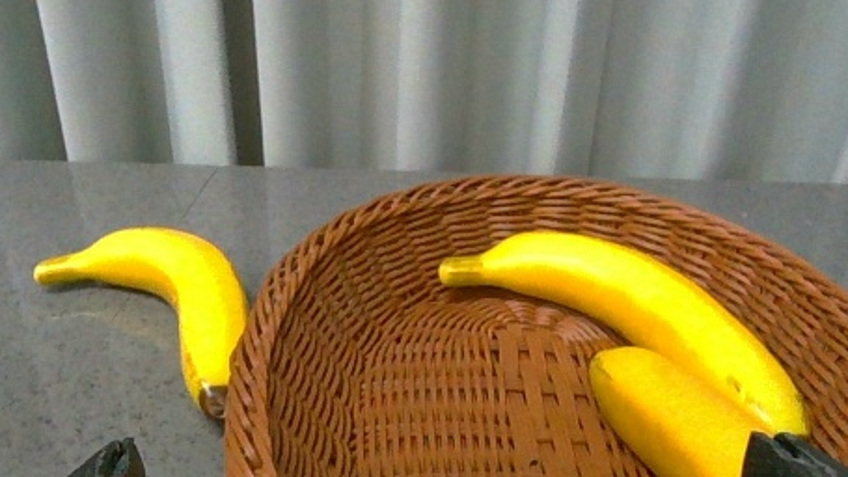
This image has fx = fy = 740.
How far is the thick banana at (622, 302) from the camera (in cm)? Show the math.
True size ≈ 15.8 cm
Endpoints: (493, 246), (787, 375)
Size in the image = √((787 − 493)² + (375 − 246)²) = 321 px
Distance from the camera = focal length × true size / size in the image = 740 × 15.8 / 321 = 36.4 cm
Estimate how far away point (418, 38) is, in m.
0.59
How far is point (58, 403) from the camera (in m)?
0.36
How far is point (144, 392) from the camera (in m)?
0.36
